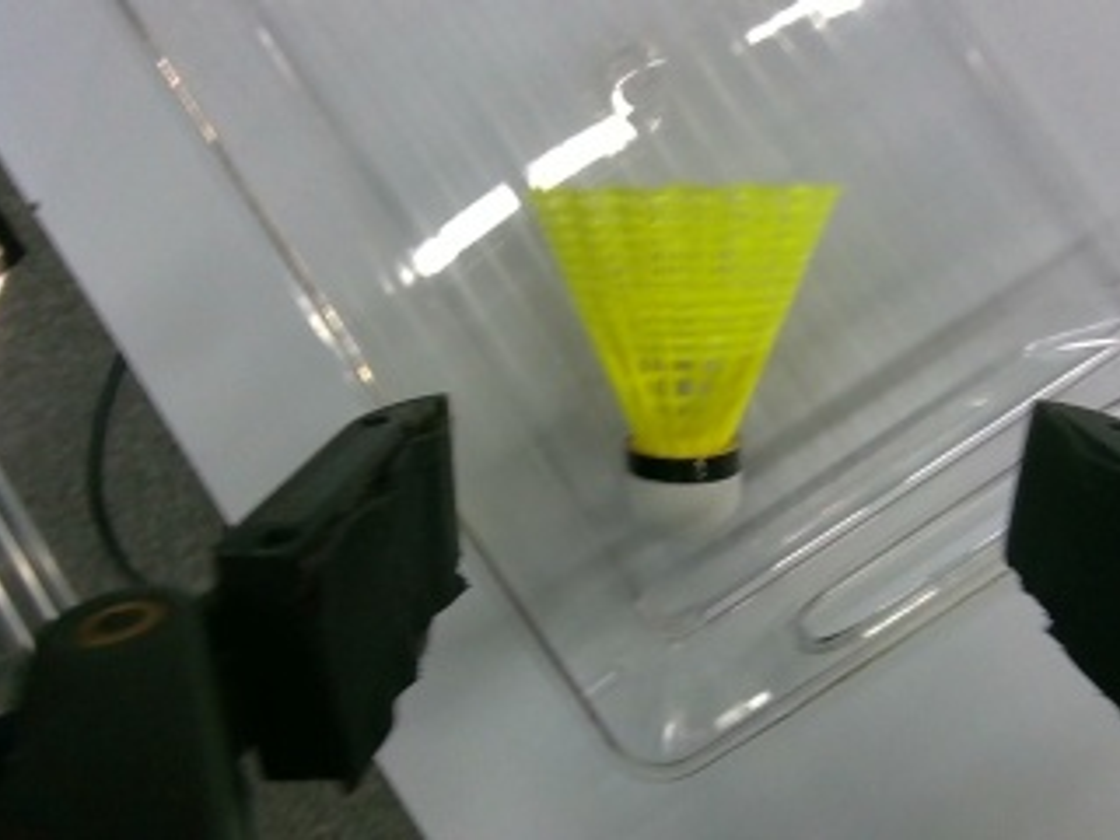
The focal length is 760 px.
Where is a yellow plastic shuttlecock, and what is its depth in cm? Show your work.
Position in the image: (684, 257)
Edge pixels: (686, 187), (686, 530)
Apparent size = 530 - 187 = 343 px
Real size ~ 7.0 cm
Distance from the camera = focal length * real size / apparent size = 760 * 7.0 / 343 = 15.5 cm
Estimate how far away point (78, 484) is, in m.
0.776
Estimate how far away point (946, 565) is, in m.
0.194
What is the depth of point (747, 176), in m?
0.193
